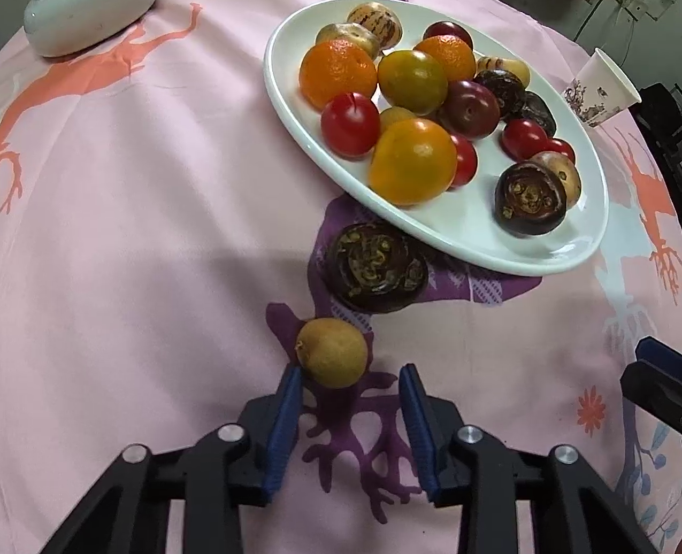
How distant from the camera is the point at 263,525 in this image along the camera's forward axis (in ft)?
0.355

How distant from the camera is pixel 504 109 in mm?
194

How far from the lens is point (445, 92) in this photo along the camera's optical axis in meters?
0.159

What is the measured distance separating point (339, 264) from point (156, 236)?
8.7 cm

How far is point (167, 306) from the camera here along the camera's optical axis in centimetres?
12.8

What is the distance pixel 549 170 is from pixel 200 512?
0.207 metres

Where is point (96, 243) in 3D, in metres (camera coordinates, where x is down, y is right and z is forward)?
(-0.018, -0.119, 0.128)

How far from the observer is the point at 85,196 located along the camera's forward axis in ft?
0.434

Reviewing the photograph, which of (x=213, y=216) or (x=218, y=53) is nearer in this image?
(x=213, y=216)

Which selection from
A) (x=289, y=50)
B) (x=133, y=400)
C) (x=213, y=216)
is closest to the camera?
(x=133, y=400)

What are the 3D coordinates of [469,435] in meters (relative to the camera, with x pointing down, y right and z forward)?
(0.040, 0.033, 0.072)

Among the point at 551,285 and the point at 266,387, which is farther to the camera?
the point at 551,285

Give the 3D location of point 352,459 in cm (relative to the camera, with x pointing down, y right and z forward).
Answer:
(7.8, 0.4, 12.5)

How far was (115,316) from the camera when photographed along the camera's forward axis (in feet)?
0.397

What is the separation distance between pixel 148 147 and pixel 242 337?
0.117m

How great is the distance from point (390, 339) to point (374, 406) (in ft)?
0.102

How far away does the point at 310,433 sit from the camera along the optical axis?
125mm

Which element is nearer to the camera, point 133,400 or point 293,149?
point 133,400

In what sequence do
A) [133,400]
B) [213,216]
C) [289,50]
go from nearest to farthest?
1. [133,400]
2. [213,216]
3. [289,50]

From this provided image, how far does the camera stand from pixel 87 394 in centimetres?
10.6

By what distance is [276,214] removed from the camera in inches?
5.99

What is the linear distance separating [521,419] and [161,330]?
185 mm

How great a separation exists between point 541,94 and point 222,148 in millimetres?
275
